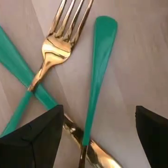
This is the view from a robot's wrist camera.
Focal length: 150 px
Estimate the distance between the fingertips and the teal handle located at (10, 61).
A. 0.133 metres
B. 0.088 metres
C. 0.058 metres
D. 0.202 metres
B.

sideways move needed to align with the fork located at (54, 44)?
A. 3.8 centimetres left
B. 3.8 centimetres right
A.

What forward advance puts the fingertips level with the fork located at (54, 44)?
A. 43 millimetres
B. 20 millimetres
A.

